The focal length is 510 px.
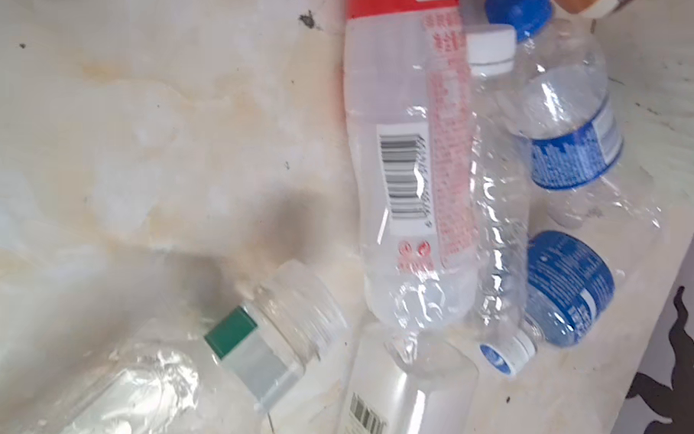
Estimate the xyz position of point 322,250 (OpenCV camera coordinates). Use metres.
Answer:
(-0.012, 0.016, 0.262)

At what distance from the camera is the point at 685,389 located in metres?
0.630

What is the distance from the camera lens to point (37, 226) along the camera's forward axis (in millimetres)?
182

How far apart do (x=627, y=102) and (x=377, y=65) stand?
0.716 ft

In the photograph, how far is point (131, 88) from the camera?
0.186 metres

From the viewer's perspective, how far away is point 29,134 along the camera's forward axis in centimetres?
17.2

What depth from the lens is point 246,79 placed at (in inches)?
8.28

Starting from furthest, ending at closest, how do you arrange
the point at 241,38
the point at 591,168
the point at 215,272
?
the point at 591,168 > the point at 215,272 > the point at 241,38

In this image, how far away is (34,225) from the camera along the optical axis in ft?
0.592

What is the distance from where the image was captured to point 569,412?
52.0 centimetres

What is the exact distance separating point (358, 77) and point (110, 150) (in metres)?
0.099

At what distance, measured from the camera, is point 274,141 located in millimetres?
226

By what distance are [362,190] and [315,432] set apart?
150mm

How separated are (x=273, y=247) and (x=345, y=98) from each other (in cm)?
7.3

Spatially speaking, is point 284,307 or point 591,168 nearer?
point 284,307

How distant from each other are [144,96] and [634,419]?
2.364 feet

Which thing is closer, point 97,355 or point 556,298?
point 97,355

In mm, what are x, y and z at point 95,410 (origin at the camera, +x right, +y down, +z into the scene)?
(-87, 62, 179)

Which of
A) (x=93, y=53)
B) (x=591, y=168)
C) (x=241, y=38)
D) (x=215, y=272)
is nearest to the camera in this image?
(x=93, y=53)

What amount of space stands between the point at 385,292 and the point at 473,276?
0.042 meters

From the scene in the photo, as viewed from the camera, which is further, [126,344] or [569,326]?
[569,326]

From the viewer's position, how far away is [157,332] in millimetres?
221

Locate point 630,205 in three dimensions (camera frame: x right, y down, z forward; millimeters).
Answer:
(189, -7, 336)
